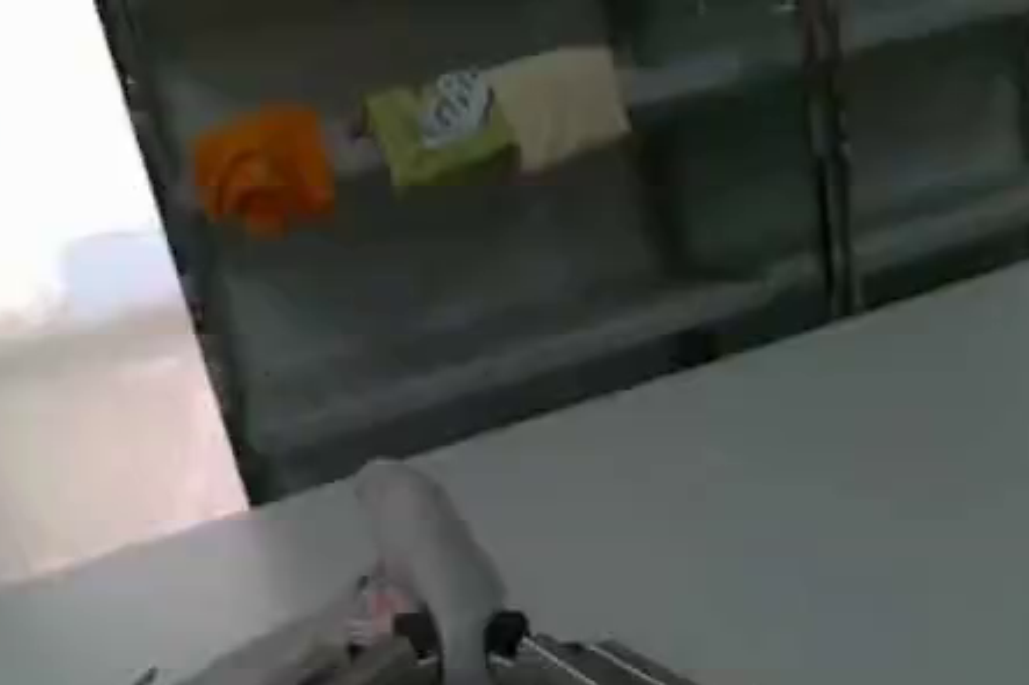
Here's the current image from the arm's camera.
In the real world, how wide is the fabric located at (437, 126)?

Approximately 18 cm.

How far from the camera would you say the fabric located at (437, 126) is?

Estimated at 109 cm.

